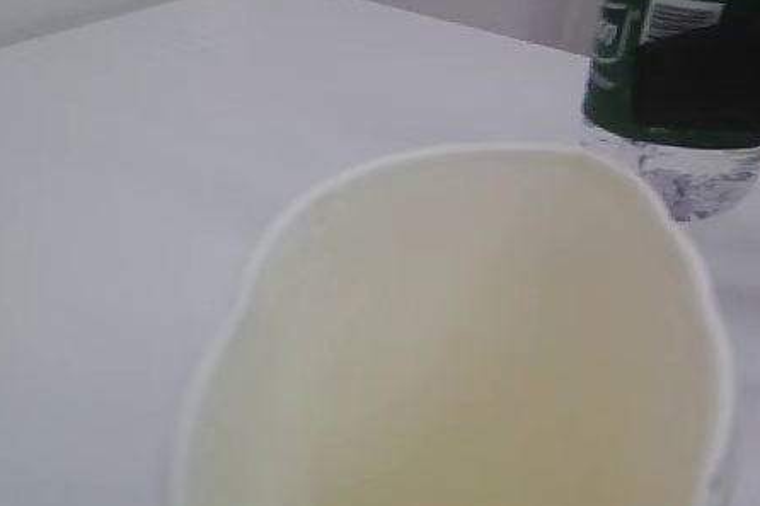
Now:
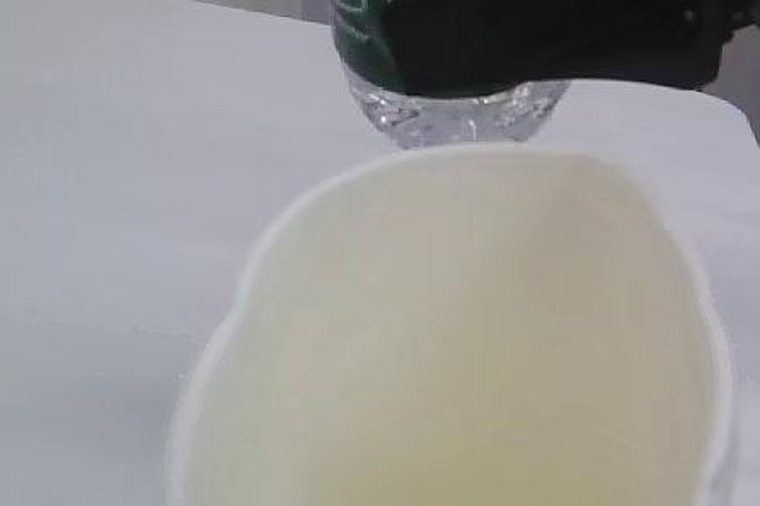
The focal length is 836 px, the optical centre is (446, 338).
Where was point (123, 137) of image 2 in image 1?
[487, 133]
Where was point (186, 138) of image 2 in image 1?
[533, 140]
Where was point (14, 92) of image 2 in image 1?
[408, 94]
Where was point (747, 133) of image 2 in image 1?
out of view
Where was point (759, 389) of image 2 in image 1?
out of view
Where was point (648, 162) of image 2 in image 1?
out of view
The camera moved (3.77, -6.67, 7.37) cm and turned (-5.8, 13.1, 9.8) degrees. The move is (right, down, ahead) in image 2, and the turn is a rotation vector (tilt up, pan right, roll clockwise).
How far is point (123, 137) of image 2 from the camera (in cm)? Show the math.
Match in image 1: (487, 133)
Lens distortion: small
Corrected for the turn = (487, 133) rotated by (5.8, -13.1, -9.8) degrees = (248, 48)
Parallax in x = 248 - 123 = 125 px
Pixels from centre = 248 - 446 = -198 px
Depth = (focal length × move right - pixels from centre × move ahead) / parallax = (836 × 3.77 - (-198) × 7.37) / 125 = (3151.72 - (-1459.26)) / 125 = 4610.98 / 125 = 36.9 cm
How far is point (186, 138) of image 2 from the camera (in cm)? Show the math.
Match in image 1: (533, 140)
Lens distortion: small
Corrected for the turn = (533, 140) rotated by (5.8, -13.1, -9.8) degrees = (298, 51)
Parallax in x = 298 - 186 = 112 px
Pixels from centre = 298 - 446 = -148 px
Depth = (focal length × move right - pixels from centre × move ahead) / parallax = (836 × 3.77 - (-148) × 7.37) / 112 = (3151.72 - (-1090.76)) / 112 = 4242.48 / 112 = 37.9 cm
